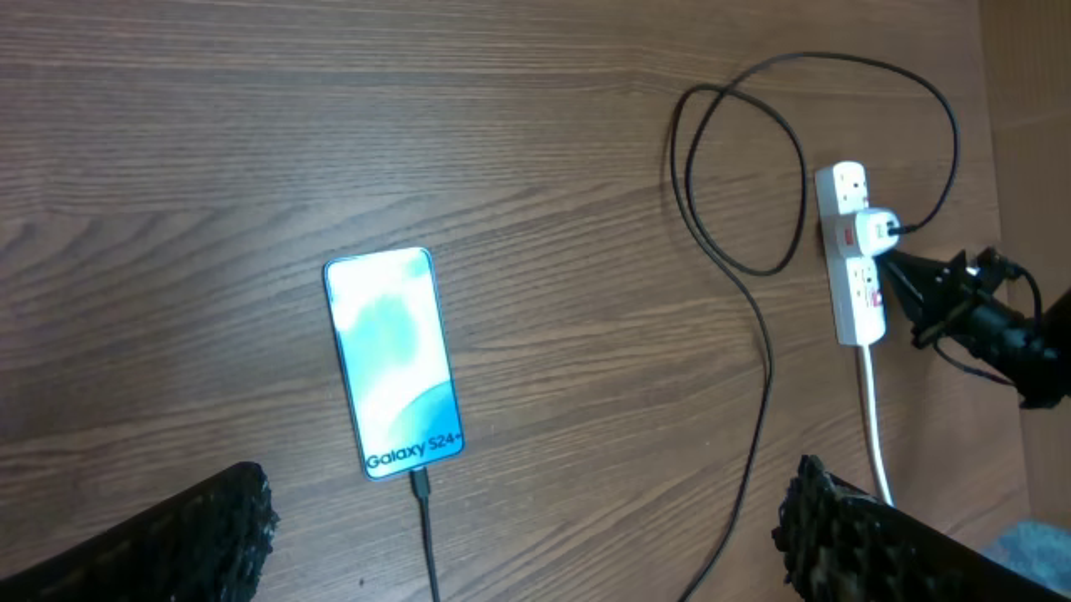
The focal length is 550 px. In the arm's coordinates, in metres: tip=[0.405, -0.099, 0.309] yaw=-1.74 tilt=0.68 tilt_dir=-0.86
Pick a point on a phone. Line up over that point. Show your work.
Phone: at (380, 283)
Where the gripper would land: (323, 368)
Gap right in the picture ≈ 0.035 m
Gap up in the picture ≈ 0.061 m
Picture right, in the arm's axes = (cos(yaw), sin(yaw)) = (cos(-1.74), sin(-1.74)) = (-0.168, -0.986)
Picture up, in the arm's axes = (-sin(yaw), cos(yaw)) = (0.986, -0.168)
Move = gap right * picture right + gap up * picture up = 0.035 * (-0.168, -0.986) + 0.061 * (0.986, -0.168) = (0.054, -0.045) m
Goal = tip + move = (0.405, -0.099) + (0.054, -0.045) = (0.459, -0.144) m
Length of the move = sqrt(0.054^2 + (-0.045)^2) = 0.070 m
Lined up before moving (within 0.02 m)? 0.070 >= 0.02, so no
